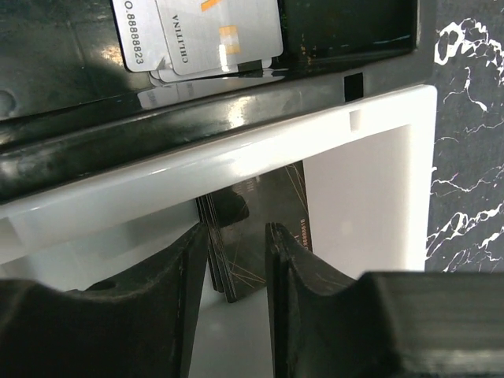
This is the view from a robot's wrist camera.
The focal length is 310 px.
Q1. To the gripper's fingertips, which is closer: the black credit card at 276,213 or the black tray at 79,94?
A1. black credit card

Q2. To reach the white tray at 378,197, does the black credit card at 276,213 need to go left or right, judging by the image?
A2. right

